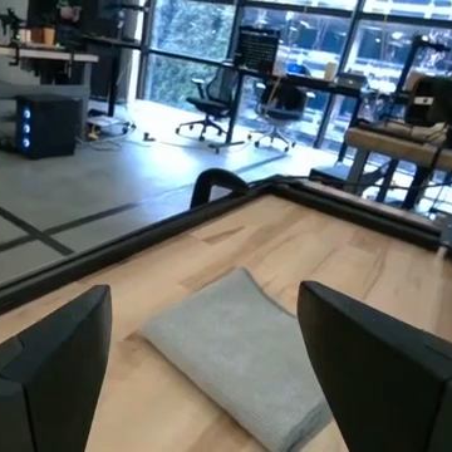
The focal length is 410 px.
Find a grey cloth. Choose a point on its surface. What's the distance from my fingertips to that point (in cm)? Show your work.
Where the fingertips would meet: at (203, 301), depth ≈ 11.0 cm
Grey cloth: at (227, 337), depth ≈ 36.2 cm
Ahead = object depth − fingertip depth = 36.2 − 11.0 = 25.2 cm
Right of the fingertips ≈ 4.5 cm
Down from the fingertips ≈ 7.6 cm
Straight-line distance = √(ahead² + right² + down²) = √(25.2² + 4.5² + 7.6²) = 26.7 cm
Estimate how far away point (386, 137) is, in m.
1.975
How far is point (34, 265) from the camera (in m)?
2.096
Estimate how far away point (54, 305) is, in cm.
39.3
